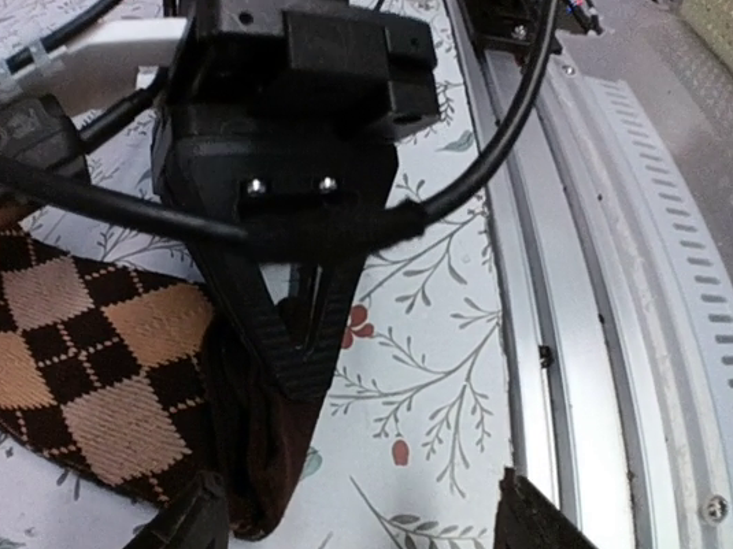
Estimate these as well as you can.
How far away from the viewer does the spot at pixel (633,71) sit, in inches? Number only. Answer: 11.8
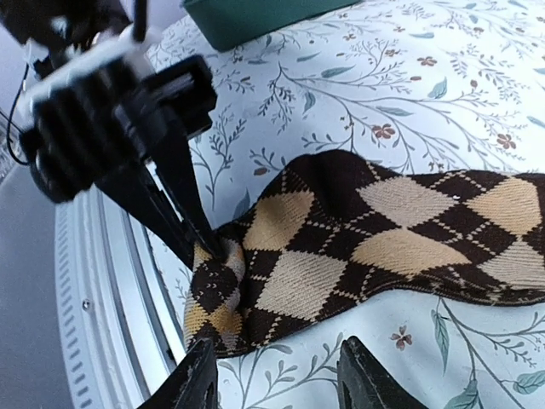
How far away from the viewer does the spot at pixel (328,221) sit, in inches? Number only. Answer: 5.9
